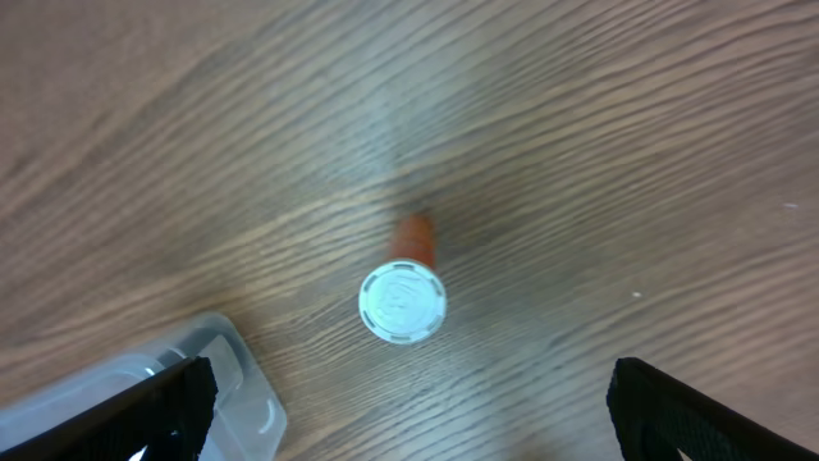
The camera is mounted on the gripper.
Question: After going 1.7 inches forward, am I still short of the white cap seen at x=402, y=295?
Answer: Yes

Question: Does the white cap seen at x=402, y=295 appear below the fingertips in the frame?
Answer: No

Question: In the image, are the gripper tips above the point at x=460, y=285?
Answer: No

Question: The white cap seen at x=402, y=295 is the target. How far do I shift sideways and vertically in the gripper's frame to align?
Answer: Left 0.1 inches; down 0.8 inches

